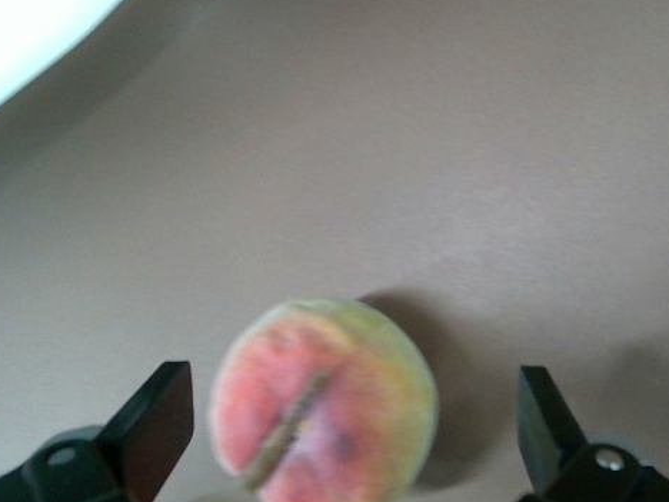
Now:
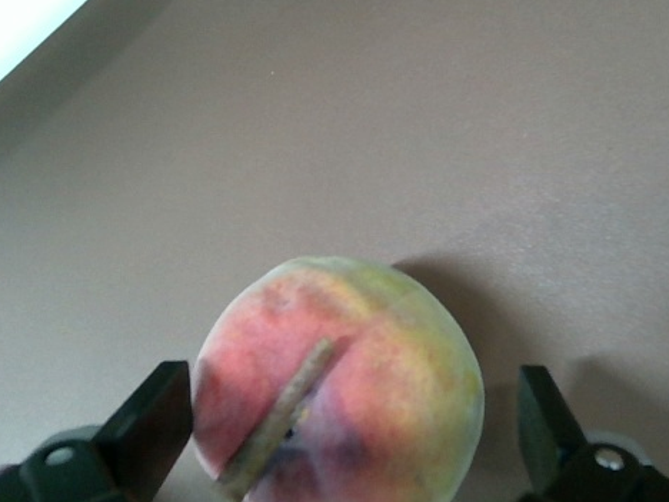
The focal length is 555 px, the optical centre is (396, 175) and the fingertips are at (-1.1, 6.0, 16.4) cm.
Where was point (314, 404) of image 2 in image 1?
[314, 416]
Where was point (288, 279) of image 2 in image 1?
[288, 322]
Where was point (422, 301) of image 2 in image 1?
[390, 333]
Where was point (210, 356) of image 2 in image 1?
[229, 383]
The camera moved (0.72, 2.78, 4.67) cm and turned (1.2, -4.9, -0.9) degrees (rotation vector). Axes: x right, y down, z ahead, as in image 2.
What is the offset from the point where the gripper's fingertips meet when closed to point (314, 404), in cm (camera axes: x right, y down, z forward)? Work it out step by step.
In image 1: (314, 416)
Lens distortion: small
Corrected for the turn = (314, 416) rotated by (-1.2, 4.9, 0.9) degrees = (358, 427)
Shift in x = 358 - 314 = 44 px
Pixels from centre = 358 - 396 = -38 px
Depth = (focal length * move right - pixels from centre * move ahead) / shift = (555 * 0.72 - (-38) * 4.67) / 44 = (399.6 - (-177.46)) / 44 = 577.06 / 44 = 13.1 cm
Right of the camera = (x - centre x) * depth / focal length = (314 - 396) * 13.1 / 555 = -1.9 cm
Down from the camera = (y - centre y) * depth / focal length = (404 - 175) * 13.1 / 555 = 5.4 cm
From the fingertips = (right, down, depth) - fingertips = (-1.9, 5.4, 13.1) - (-1.1, 6.0, 16.4) = (-0.8, -0.6, -3.3) cm
Between the fingers? maybe
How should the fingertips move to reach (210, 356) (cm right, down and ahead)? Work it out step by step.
In image 1: (229, 383)
Lens distortion: small
Corrected for the turn = (229, 383) rotated by (-1.2, 4.9, 0.9) degrees = (275, 389)
Shift in x = 275 - 210 = 65 px
Pixels from centre = 275 - 396 = -121 px
Depth = (focal length * move right - pixels from centre * move ahead) / shift = (555 * 0.72 - (-121) * 4.67) / 65 = (399.6 - (-565.07)) / 65 = 964.67 / 65 = 14.8 cm
Right of the camera = (x - centre x) * depth / focal length = (210 - 396) * 14.8 / 555 = -5.0 cm
Down from the camera = (y - centre y) * depth / focal length = (356 - 175) * 14.8 / 555 = 4.8 cm
From the fingertips = (right, down, depth) - fingertips = (-5.0, 4.8, 14.8) - (-1.1, 6.0, 16.4) = (-3.9, -1.2, -1.6) cm
Between the fingers? maybe
